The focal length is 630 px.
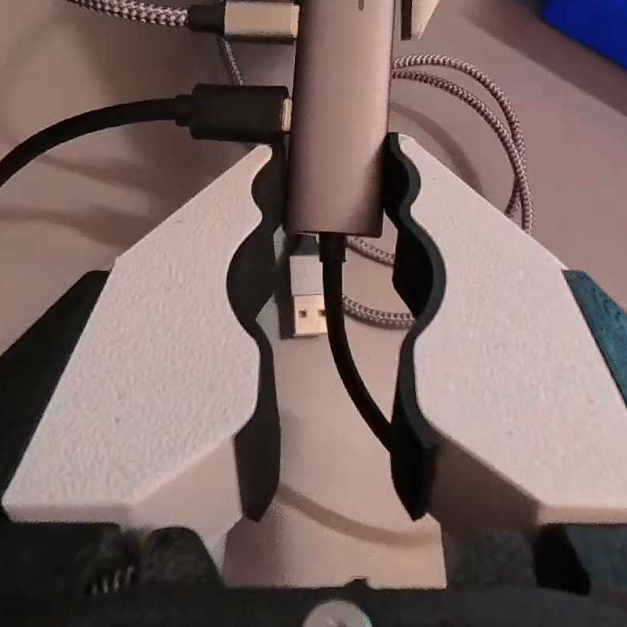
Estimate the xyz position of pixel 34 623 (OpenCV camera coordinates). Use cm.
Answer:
(-2.2, 2.4, 5.7)

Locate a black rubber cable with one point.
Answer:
(21, 162)

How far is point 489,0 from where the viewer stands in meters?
0.261

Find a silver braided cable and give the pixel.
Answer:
(120, 6)

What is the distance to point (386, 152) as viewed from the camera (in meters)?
0.126

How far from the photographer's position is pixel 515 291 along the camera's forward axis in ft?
0.294

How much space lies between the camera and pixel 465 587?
0.062m

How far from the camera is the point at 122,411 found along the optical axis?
7.6 cm

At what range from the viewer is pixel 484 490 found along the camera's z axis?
0.232ft

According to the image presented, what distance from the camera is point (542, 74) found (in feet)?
0.845

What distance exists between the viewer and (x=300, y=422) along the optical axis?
20.7cm
